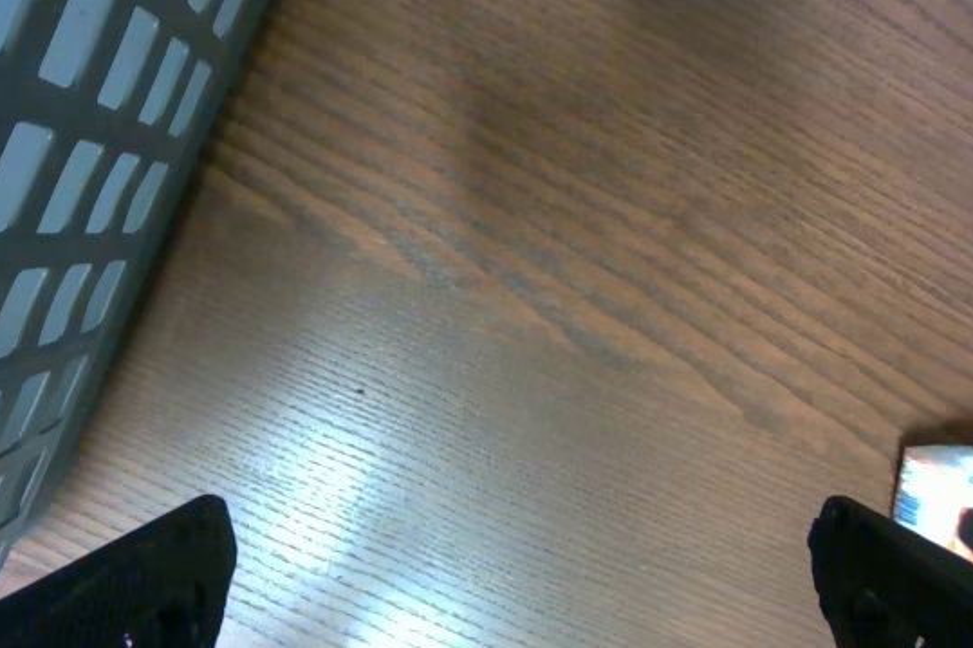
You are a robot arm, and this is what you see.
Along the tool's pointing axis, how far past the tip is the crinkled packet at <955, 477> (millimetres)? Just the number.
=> 137
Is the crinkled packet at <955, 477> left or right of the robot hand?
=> right
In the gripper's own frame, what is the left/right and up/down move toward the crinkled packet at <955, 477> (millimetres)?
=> right 200 and down 107
